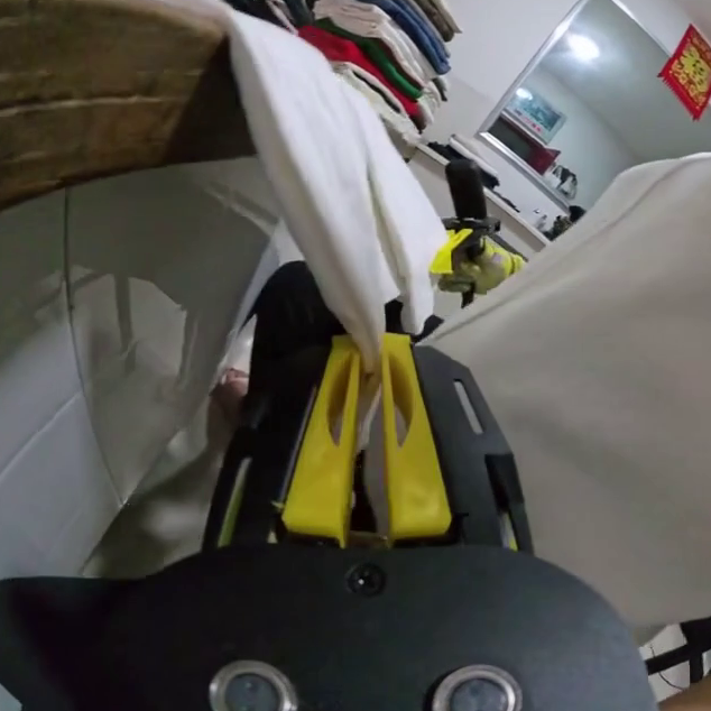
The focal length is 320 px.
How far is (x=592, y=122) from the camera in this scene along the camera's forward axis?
1.87m

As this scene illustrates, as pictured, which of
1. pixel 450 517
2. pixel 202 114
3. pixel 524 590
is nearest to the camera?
pixel 524 590

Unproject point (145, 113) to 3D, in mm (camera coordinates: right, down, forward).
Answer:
(-89, -96, 89)

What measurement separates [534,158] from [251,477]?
328.7 centimetres

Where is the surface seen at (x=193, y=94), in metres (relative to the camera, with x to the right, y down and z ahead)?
(-0.076, -0.114, 0.102)

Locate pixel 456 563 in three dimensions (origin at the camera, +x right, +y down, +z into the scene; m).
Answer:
(0.018, 0.038, 0.049)

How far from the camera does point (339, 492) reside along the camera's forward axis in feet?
0.23

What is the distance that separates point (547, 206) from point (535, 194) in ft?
0.33

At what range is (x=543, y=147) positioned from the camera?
2118 mm

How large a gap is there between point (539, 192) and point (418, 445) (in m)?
1.82

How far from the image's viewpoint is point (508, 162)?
1315mm

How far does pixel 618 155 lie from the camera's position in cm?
196.9

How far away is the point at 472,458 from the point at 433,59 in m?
0.97

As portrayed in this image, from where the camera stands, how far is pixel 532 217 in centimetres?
140.1

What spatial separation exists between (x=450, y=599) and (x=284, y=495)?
0.139ft

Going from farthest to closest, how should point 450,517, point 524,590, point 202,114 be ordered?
point 202,114
point 450,517
point 524,590

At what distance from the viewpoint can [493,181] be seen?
124.8 cm

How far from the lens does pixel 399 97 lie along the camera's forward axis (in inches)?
26.54

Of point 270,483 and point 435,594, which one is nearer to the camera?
point 435,594

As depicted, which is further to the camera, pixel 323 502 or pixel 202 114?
pixel 202 114

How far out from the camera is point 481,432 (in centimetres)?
8.1

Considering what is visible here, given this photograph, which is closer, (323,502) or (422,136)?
(323,502)
